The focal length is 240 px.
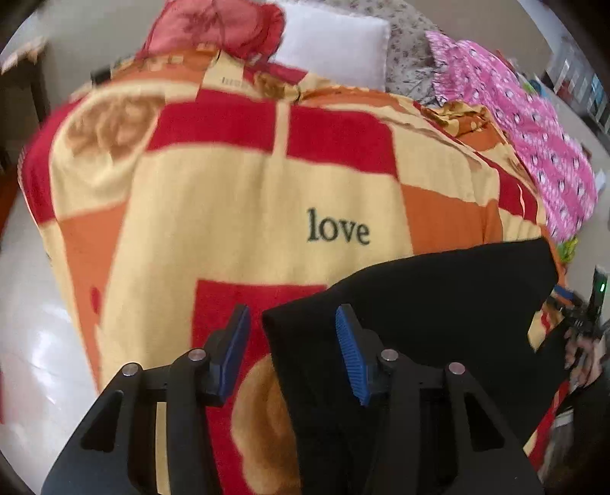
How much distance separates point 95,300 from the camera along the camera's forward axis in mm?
215

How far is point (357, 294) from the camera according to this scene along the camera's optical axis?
14.6 cm

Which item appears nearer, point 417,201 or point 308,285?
point 308,285

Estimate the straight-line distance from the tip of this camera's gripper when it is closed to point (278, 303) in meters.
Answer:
0.02

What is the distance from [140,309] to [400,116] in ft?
1.63

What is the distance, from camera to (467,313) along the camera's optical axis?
0.16 meters

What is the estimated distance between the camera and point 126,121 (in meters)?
0.23

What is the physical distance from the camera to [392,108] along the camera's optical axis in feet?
1.34

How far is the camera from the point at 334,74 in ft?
1.68

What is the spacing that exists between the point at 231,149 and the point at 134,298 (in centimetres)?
12.9

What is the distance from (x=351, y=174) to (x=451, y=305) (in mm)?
141

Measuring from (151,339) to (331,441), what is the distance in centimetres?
12.0

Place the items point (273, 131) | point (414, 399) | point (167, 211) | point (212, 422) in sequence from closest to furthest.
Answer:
point (414, 399), point (212, 422), point (167, 211), point (273, 131)

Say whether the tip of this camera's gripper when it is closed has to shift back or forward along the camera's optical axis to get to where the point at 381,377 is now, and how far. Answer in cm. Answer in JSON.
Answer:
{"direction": "back", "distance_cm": 6.2}

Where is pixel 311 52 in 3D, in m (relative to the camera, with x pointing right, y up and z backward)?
(0.053, 0.540, -0.475)

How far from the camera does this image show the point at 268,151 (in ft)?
0.58

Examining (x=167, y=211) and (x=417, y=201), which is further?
(x=417, y=201)

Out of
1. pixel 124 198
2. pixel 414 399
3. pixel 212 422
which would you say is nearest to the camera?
pixel 414 399

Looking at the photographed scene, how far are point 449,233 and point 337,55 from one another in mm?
600

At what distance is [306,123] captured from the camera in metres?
0.19

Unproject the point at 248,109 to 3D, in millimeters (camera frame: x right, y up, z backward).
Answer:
(-39, 124, -179)

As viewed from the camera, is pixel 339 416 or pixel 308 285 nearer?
pixel 339 416

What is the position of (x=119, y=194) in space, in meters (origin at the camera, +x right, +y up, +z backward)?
(-0.214, 0.069, -0.228)

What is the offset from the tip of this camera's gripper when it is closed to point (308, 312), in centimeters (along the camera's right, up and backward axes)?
(0.9, -0.1, 0.0)

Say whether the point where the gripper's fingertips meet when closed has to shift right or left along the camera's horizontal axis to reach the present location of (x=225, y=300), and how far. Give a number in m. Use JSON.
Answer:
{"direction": "left", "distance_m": 0.041}

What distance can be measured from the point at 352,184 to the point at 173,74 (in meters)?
0.46

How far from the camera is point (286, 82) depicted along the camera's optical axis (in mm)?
476
